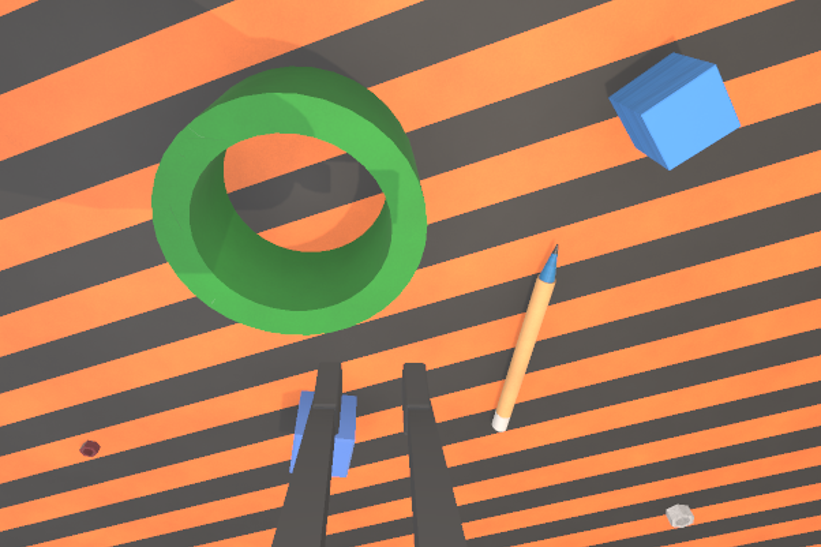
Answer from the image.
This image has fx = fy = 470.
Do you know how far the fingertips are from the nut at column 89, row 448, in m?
My estimate: 0.269 m.
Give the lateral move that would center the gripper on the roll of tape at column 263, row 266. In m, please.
For the roll of tape at column 263, row 266: 0.051 m to the left.
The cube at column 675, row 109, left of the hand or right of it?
Right!
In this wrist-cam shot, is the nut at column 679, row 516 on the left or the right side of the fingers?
Should be right.
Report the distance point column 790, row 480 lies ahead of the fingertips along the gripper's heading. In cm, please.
Something like 11.9 cm.
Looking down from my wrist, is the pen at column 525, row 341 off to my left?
No
